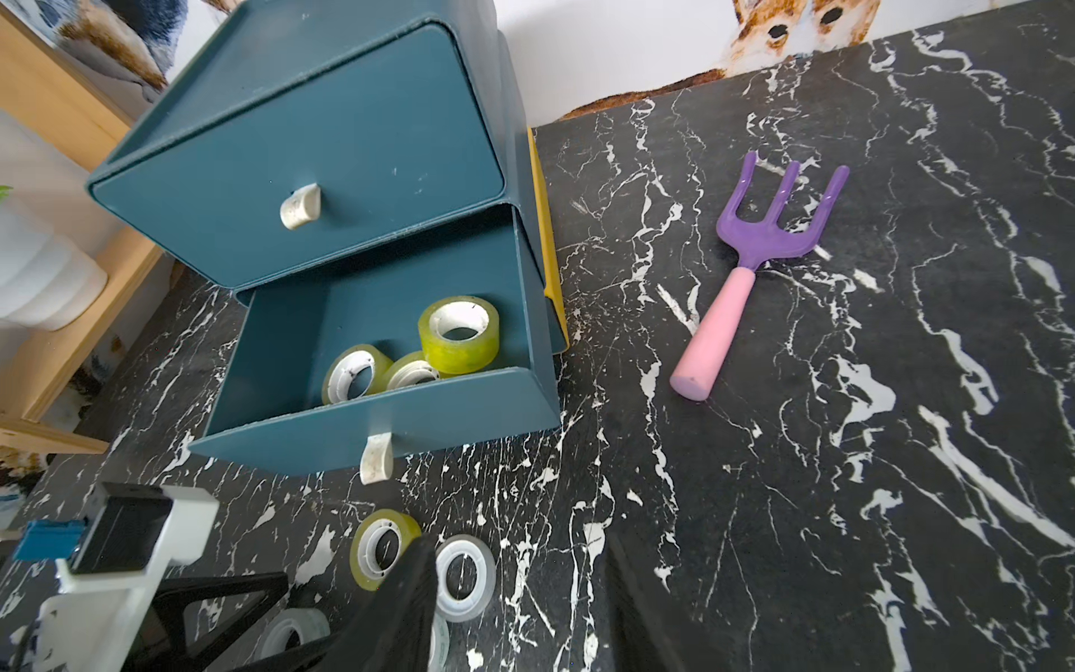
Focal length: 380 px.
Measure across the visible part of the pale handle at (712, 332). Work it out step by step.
True size ≈ 10.4 cm
Opposite edges: (685, 396), (741, 267)
Size in pixels = √((741 − 685)² + (396 − 267)²) = 141 px
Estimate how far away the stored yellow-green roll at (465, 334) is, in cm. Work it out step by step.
True size ≈ 4.4 cm
Opposite edges: (420, 338), (498, 332)
Size in pixels = √((498 − 420)² + (338 − 332)²) = 78 px
Depth = focal length × true size ÷ size in pixels = 380 × 4.4 ÷ 78 = 21.4 cm
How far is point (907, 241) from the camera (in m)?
0.274
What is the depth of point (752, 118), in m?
0.375
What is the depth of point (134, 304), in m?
0.572
